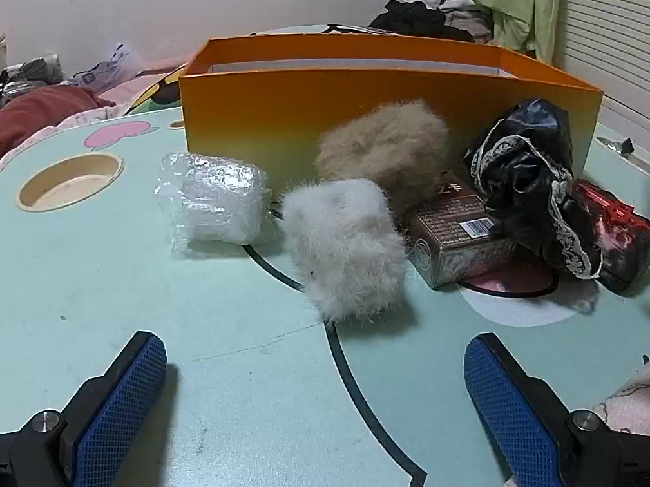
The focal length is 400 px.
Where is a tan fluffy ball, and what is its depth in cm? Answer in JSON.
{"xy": [383, 149], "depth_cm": 14.6}
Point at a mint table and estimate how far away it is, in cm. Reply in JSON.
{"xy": [58, 314], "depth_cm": 13.1}
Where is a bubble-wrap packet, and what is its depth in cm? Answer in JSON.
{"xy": [212, 207], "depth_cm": 15.9}
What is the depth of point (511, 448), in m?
0.075
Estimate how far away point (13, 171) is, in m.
0.238
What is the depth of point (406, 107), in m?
0.157
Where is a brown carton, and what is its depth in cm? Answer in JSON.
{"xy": [457, 236], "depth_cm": 14.1}
